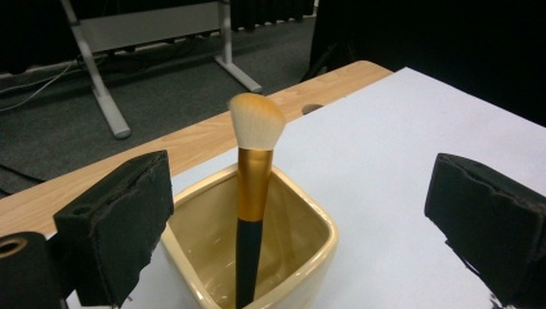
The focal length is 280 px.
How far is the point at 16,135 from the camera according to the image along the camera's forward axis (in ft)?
4.142

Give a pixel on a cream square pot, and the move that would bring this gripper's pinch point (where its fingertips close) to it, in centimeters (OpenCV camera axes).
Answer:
(309, 232), offset (1.4, 4.2, 6.3)

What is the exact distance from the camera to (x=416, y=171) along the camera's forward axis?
1.150ft

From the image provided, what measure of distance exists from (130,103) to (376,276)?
1.553m

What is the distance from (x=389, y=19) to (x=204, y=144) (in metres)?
1.122

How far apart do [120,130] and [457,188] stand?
4.634 ft

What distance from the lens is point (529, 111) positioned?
0.816m

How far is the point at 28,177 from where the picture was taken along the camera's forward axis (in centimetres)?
110.2

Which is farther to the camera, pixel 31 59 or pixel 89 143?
pixel 31 59

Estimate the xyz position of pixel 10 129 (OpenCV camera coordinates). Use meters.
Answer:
(-1.221, -0.118, 1.292)

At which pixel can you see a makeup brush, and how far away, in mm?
(251,187), 171 mm

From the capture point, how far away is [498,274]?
0.223 feet

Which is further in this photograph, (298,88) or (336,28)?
(336,28)

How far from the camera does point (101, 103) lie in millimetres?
1397

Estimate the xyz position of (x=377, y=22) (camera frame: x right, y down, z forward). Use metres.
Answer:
(0.464, -0.586, 1.231)

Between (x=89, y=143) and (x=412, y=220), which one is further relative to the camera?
(x=89, y=143)

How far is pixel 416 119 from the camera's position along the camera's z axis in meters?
0.434

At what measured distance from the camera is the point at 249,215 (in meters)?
0.175

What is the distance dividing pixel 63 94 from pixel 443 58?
183.6 centimetres
